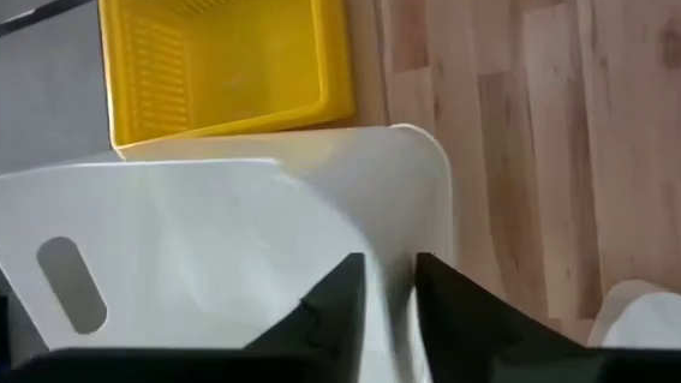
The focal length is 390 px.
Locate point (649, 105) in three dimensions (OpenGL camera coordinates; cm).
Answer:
(25.7, 7.2, -31.1)

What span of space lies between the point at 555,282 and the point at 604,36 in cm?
22.0

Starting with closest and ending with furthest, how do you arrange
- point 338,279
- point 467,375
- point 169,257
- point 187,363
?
1. point 187,363
2. point 467,375
3. point 338,279
4. point 169,257

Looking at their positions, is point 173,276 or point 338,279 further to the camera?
point 173,276

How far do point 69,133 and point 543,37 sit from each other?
2186 mm

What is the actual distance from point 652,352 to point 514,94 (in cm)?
36.2

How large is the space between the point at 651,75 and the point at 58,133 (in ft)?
7.671

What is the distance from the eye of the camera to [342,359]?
54mm

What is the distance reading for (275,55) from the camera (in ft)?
1.476

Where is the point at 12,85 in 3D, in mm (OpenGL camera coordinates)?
(-1682, 541, -2082)

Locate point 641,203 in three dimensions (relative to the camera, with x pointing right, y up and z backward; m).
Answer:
(0.256, -0.010, -0.315)

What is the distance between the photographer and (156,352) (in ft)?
0.115

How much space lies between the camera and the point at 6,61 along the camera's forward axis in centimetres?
208.8

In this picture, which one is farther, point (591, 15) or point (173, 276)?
point (591, 15)

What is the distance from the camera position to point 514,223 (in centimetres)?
35.8

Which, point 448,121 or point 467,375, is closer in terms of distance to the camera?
point 467,375

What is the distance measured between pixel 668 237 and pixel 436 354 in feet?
1.117

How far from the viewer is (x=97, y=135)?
1851mm

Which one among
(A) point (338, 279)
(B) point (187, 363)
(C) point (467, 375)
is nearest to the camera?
(B) point (187, 363)

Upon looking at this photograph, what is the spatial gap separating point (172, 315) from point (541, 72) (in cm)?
34.9

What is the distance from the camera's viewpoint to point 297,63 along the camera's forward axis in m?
0.439

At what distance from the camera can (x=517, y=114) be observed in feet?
1.162

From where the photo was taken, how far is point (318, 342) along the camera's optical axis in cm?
5.9
